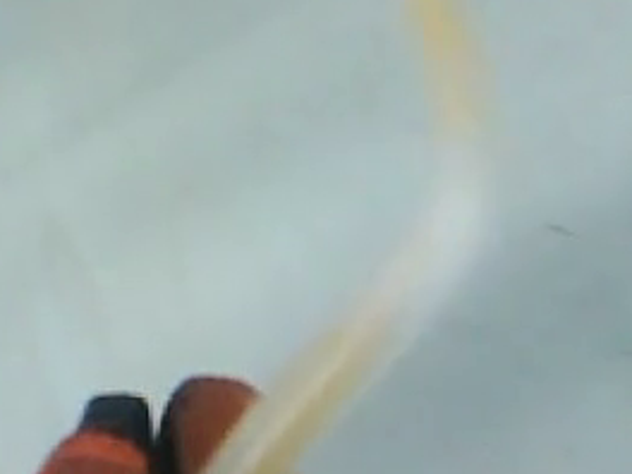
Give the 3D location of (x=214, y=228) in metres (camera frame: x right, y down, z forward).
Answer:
(-0.034, -0.003, 0.400)

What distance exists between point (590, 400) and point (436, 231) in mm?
68

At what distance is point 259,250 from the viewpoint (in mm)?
392

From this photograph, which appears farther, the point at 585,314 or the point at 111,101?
the point at 111,101

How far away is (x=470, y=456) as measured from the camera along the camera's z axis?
34.8 centimetres

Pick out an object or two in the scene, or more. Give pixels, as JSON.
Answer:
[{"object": "stick", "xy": [295, 405]}]

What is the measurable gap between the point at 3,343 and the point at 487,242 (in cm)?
16.7

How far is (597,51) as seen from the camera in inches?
15.26

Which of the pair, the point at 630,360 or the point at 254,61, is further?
the point at 254,61

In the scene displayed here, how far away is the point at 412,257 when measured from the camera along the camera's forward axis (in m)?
0.376

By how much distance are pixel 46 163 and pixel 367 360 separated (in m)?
0.146

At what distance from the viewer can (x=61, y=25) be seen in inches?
17.96

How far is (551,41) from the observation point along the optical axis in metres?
0.393

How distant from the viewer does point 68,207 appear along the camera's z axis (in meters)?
0.421

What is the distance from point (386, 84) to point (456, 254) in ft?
0.220

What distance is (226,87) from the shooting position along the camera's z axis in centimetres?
42.2

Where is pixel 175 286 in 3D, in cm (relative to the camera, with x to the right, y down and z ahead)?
(-4.7, 1.7, 39.5)
